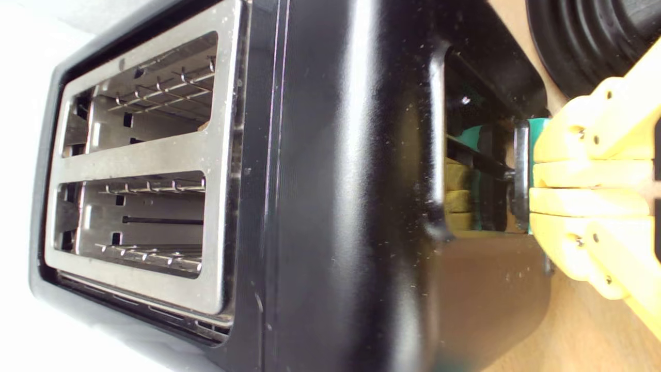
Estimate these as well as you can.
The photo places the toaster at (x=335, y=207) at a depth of 14.8 centimeters.
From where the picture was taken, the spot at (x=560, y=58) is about 32.1 centimeters away.
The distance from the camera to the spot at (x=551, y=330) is 32.9 centimeters.
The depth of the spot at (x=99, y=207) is 41.1 centimeters.
